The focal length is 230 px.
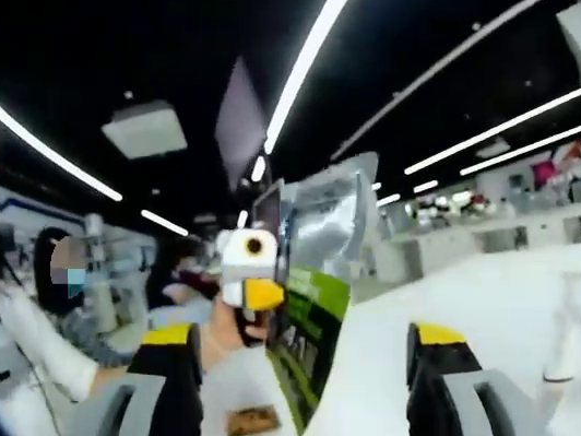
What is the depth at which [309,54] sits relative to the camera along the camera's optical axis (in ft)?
5.616

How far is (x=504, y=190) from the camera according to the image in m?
3.605

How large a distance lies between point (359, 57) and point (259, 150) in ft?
7.766

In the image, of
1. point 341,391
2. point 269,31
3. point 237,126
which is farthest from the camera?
point 269,31

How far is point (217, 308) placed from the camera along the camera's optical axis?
260mm

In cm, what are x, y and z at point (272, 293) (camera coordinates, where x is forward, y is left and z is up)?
(16.7, 1.4, -5.6)

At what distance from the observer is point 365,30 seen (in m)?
1.730

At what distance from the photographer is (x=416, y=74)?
221.9 centimetres

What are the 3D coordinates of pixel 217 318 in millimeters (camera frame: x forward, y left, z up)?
(258, 91, -123)

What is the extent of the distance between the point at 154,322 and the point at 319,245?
1.586 metres

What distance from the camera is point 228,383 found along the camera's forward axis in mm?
294

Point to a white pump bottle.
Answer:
(564, 330)

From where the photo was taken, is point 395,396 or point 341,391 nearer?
point 395,396

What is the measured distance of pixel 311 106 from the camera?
124.50 inches

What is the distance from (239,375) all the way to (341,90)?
10.850 feet

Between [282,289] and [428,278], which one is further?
[428,278]

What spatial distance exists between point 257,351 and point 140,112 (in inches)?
105.14

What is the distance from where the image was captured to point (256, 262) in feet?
0.878
